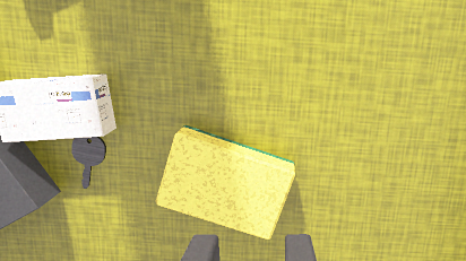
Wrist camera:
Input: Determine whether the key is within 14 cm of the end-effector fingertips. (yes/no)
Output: no
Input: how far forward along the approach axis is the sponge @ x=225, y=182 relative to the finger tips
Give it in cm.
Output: 19.2
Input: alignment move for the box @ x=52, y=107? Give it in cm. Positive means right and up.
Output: [-15.8, 0.2]
